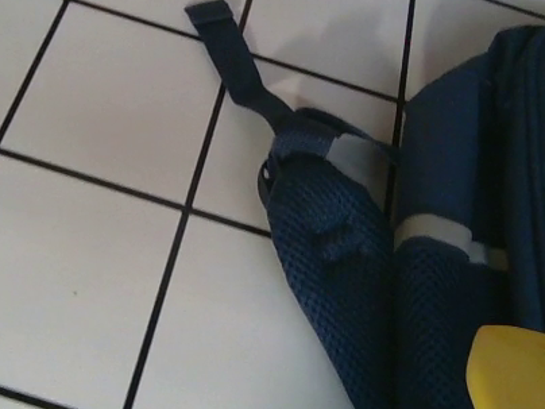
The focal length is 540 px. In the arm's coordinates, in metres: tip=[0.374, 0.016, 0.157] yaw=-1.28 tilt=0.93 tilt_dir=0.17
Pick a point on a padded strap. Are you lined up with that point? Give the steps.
Padded strap: at (213, 20)
Going straight down, the gripper lands at: (144, 391)
Offset right in the image ~ 0.032 m
Offset up in the image ~ 0.196 m
Image right, in the arm's axes = (cos(yaw), sin(yaw)) = (cos(-1.28), sin(-1.28)) = (0.287, -0.958)
Image up, in the arm's axes = (-sin(yaw), cos(yaw)) = (0.958, 0.287)
Move = offset right * image right + offset up * image up = 0.032 * (0.287, -0.958) + 0.196 * (0.958, 0.287) = (0.197, 0.026) m
Target = tip + move = (0.374, 0.016) + (0.197, 0.026) = (0.571, 0.042) m
Distance to move = sqrt(0.197**2 + 0.026**2) = 0.199 m
Lined up (within 0.02 m)? 0.199 >= 0.02, so no
